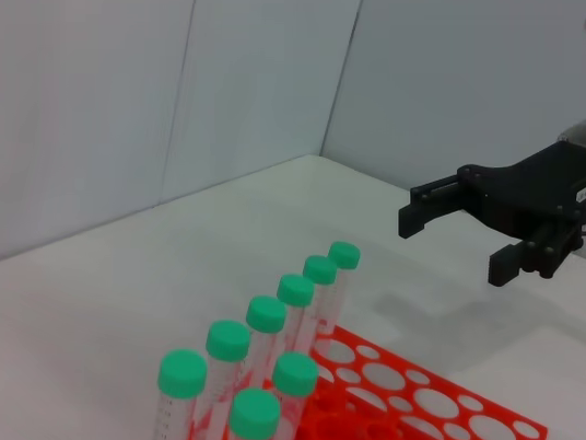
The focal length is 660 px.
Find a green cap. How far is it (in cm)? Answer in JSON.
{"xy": [254, 419], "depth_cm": 27.1}
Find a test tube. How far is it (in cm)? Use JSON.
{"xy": [183, 366], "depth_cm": 28.7}
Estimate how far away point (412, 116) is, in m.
0.969
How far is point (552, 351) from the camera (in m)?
0.631
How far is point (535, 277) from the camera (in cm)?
79.1
